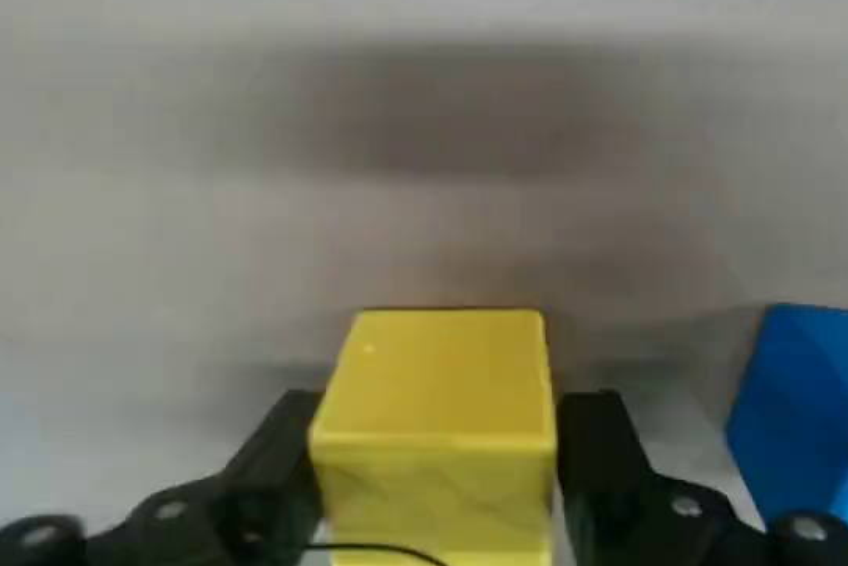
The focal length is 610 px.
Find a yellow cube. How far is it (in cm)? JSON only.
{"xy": [431, 439], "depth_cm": 11.2}
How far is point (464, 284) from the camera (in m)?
0.159
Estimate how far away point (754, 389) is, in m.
0.161
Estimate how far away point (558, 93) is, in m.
0.139
